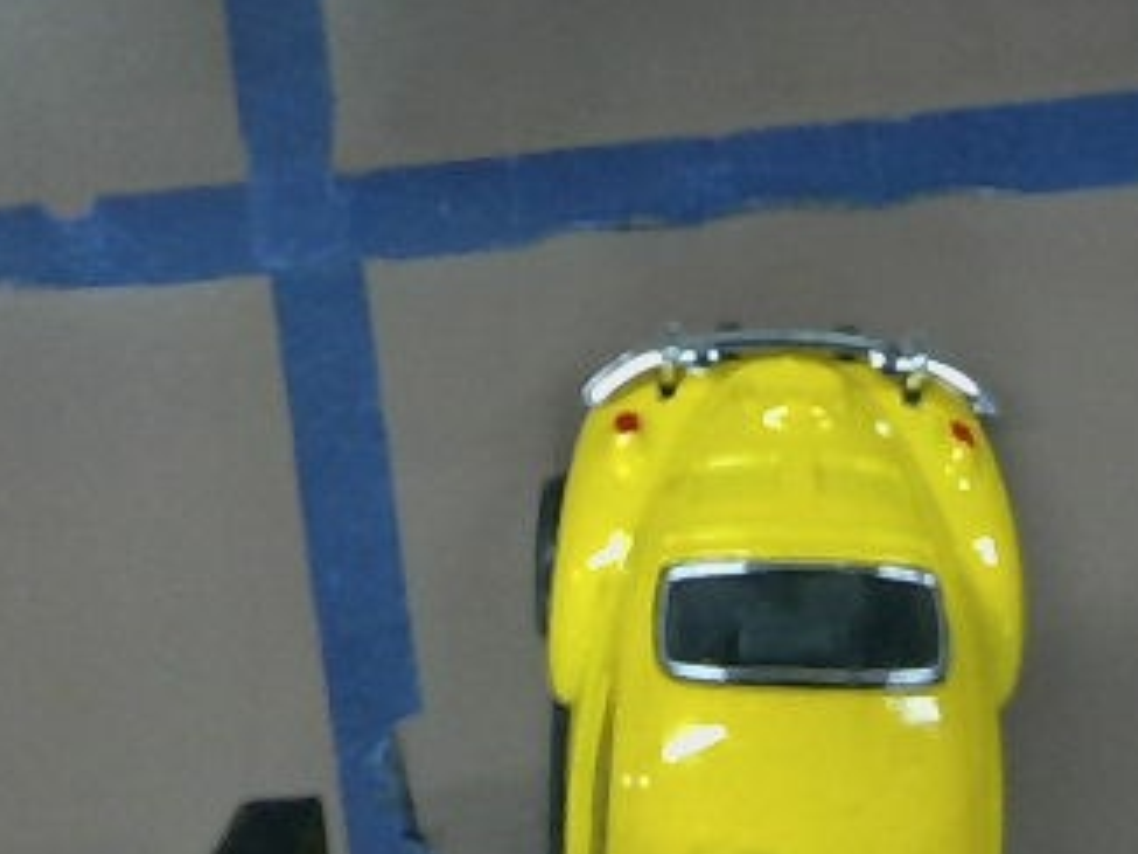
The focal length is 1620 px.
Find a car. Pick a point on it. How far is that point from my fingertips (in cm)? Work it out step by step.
Where the fingertips would meet: pixel (816, 835), depth: about 16.0 cm
Car: pixel (775, 572), depth: about 14.5 cm
Forward = object depth - fingertip depth = 14.5 - 16.0 = -1.5 cm
Right of the fingertips: about -0.5 cm
Down from the fingertips: about -2.9 cm
Straight-line distance = sqrt(forward^2 + right^2 + down^2) = sqrt((-1.5)^2 + (-0.5)^2 + (-2.9)^2) = 3.3 cm
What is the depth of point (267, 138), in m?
0.17
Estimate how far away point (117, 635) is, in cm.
17.5
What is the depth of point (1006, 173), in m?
0.17
